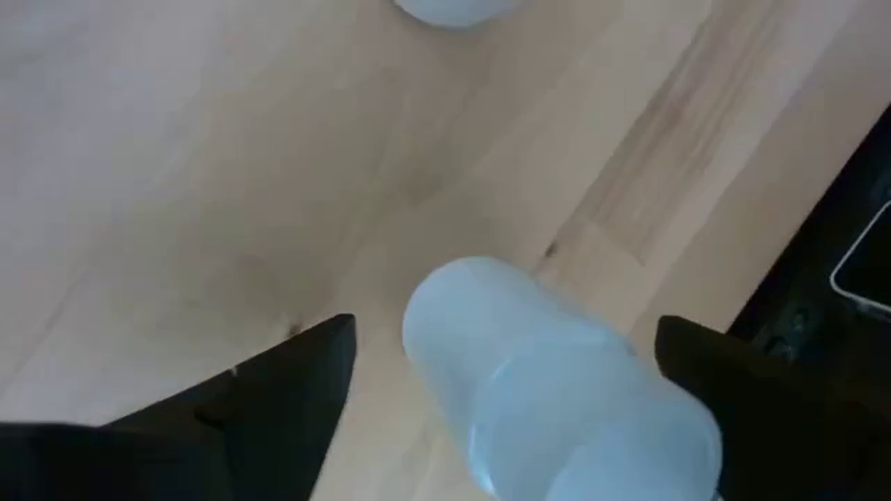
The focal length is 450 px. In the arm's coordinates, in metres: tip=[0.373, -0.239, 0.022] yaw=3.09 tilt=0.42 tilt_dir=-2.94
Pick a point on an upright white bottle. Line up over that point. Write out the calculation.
Upright white bottle: at (557, 383)
Going straight down, the gripper lands at: (491, 332)
Gap right in the image ≈ -0.006 m (measured in the arm's xy plane; from this camera angle, the point appears right of the landing spot)
Gap up in the image ≈ 0.006 m (measured in the arm's xy plane; from this camera angle, the point appears below the landing spot)
Image right, in the arm's axes = (cos(yaw), sin(yaw)) = (cos(3.09), sin(3.09)) = (-0.999, 0.052)
Image up, in the arm's axes = (-sin(yaw), cos(yaw)) = (-0.052, -0.999)
Move = gap right * image right + gap up * image up = -0.006 * (-0.999, 0.052) + 0.006 * (-0.052, -0.999) = (0.006, -0.006) m
Target = tip + move = (0.373, -0.239) + (0.006, -0.006) = (0.379, -0.245) m
Length of the move = sqrt(0.006^2 + (-0.006)^2) = 0.008 m
Already lined up (within 0.02 m)? 0.008 < 0.02, so yes
